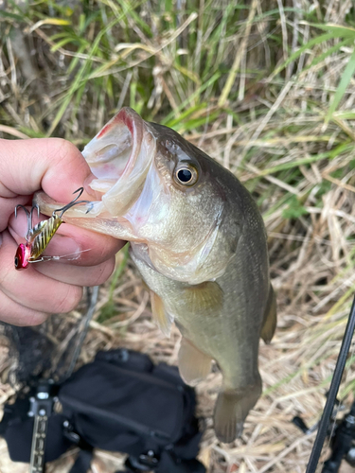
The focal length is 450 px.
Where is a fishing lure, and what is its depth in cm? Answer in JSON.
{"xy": [41, 234], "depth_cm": 21.4}
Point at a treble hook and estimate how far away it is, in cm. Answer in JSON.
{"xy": [72, 203], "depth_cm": 22.3}
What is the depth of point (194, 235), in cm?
26.7
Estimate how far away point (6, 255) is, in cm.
27.0
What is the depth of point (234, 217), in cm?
28.2
